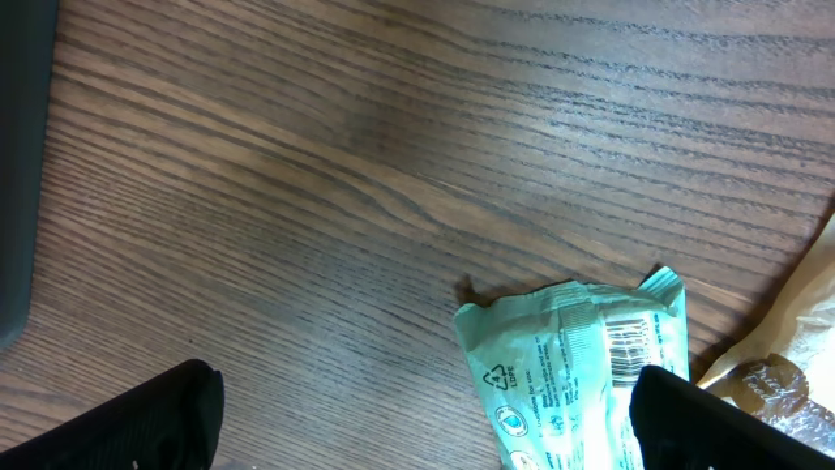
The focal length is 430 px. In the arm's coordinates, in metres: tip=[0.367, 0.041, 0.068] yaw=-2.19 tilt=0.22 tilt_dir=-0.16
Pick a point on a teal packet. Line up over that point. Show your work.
Teal packet: pixel (561, 344)
Where the gripper would land: (434, 273)
Gap right in the image ≈ 0.045 m
Gap up in the image ≈ -0.016 m
Image right, in the arm's axes = (cos(yaw), sin(yaw)) = (cos(-2.19), sin(-2.19)) = (-0.580, -0.814)
Image up, in the arm's axes = (-sin(yaw), cos(yaw)) = (0.814, -0.580)
Move = gap right × image right + gap up × image up = 0.045 × (-0.580, -0.814) + (-0.016) × (0.814, -0.580) = (-0.039, -0.027) m
New position = tip + move = (0.367, 0.041) + (-0.039, -0.027) = (0.328, 0.014) m
Length of the move = √((-0.039)² + (-0.027)²) = 0.047 m
Lined up to begin with (within 0.02 m)? 0.047 ≥ 0.02, so no
